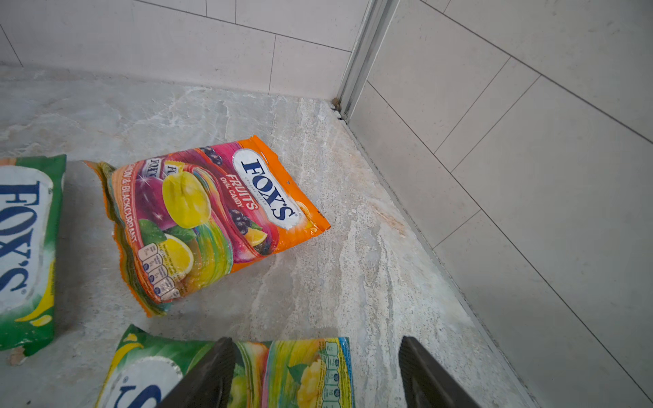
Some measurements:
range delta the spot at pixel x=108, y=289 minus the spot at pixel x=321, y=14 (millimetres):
-196
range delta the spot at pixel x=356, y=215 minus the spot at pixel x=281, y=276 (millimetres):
72
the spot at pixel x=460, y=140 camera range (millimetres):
298
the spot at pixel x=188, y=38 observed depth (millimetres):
320
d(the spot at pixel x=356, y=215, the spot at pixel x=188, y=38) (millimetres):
327
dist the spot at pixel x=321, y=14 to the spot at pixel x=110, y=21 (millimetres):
278
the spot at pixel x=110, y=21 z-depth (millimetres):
281
